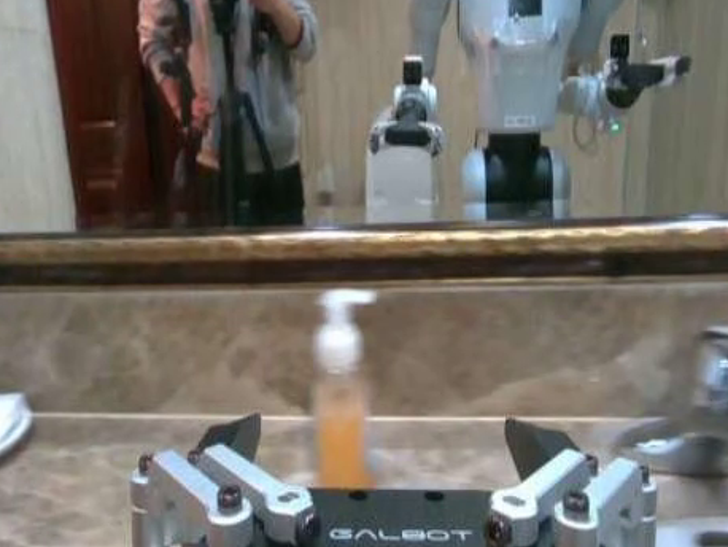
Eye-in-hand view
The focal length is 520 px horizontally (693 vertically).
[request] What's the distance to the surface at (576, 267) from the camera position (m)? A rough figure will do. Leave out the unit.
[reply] 0.48
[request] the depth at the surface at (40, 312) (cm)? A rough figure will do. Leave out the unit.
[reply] 54
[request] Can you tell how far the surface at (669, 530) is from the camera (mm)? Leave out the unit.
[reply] 423
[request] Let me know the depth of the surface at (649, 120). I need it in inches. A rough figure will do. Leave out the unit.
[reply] 89
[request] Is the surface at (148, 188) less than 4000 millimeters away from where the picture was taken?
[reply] Yes.
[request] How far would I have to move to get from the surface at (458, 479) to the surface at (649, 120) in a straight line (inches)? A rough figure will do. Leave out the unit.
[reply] 89
